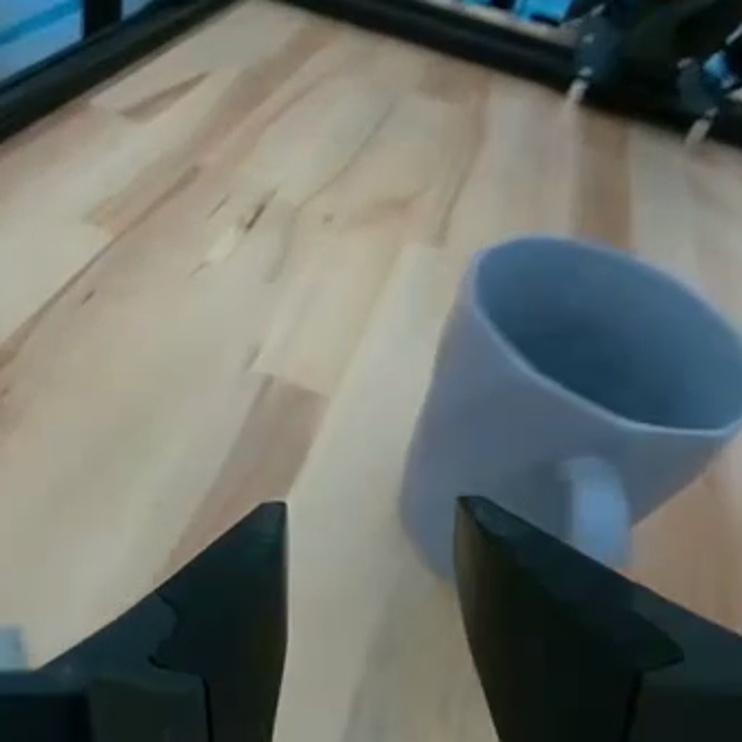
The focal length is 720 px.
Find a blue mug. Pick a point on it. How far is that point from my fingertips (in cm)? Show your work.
Where the fingertips would meet: at (368, 531), depth ≈ 11.0 cm
Blue mug: at (612, 364), depth ≈ 24.1 cm
Ahead = object depth - fingertip depth = 24.1 - 11.0 = 13.1 cm
Right of the fingertips ≈ 9.5 cm
Down from the fingertips ≈ -3.3 cm
Straight-line distance = √(ahead² + right² + down²) = √(13.1² + 9.5² + (-3.3)²) = 16.5 cm
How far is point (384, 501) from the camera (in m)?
0.268
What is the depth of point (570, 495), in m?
0.178
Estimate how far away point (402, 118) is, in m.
0.528
